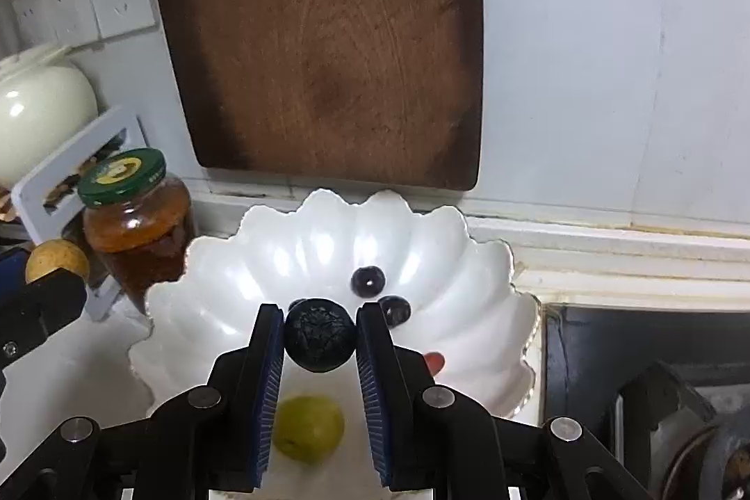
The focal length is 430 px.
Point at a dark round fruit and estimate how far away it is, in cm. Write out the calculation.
Position in the image: (320, 334)
Endpoints: (320, 298), (320, 373)
Span in the image = 373 − 298 = 75 px
Real span ≈ 2.2 cm
Distance from the camera = focal length × real span ÷ span in the image = 430 × 2.2 ÷ 75 = 12.6 cm
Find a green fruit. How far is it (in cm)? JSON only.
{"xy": [308, 425], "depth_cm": 23.1}
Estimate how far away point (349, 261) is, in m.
0.39
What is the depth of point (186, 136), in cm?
44.9
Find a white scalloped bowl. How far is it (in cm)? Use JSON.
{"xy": [479, 278], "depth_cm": 31.7}
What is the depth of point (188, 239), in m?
0.36
